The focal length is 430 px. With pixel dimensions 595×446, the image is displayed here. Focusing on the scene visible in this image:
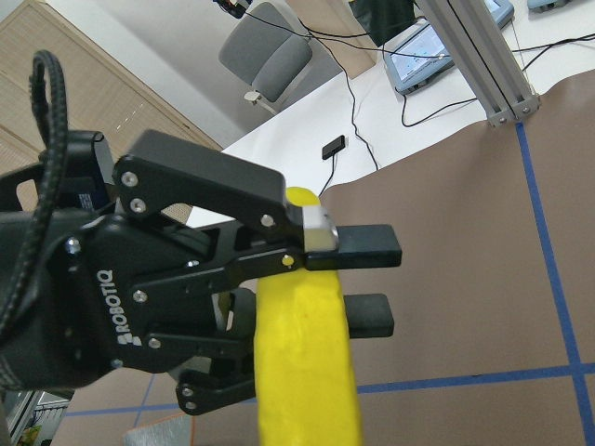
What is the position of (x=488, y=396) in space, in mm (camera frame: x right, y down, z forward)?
(195, 179, 438)

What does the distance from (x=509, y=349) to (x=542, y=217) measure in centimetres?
16.6

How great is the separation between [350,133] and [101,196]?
0.960 m

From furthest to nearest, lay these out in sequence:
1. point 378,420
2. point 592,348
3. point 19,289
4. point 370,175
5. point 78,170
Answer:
point 370,175 → point 378,420 → point 592,348 → point 78,170 → point 19,289

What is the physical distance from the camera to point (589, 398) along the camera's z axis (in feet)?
1.244

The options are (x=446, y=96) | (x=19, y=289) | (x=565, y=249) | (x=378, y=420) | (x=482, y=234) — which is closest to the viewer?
(x=19, y=289)

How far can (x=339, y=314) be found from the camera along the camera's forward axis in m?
0.157

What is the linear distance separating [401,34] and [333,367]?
1.280 meters

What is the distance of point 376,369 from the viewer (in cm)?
54.8

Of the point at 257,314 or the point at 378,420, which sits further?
the point at 378,420

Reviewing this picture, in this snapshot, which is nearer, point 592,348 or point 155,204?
point 155,204

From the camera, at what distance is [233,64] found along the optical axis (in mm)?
2435

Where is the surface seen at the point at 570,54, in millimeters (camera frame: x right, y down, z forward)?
(490, -301, 767)

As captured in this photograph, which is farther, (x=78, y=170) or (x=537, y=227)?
(x=537, y=227)

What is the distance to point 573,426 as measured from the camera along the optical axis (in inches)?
14.79

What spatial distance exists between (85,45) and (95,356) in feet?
7.949

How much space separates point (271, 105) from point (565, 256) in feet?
7.135

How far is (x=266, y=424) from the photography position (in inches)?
5.70

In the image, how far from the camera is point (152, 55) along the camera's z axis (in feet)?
9.284

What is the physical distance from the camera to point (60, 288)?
159mm

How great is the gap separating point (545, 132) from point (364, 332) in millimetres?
525

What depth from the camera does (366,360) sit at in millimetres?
566

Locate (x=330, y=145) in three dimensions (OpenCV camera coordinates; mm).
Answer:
(89, -207, 1165)
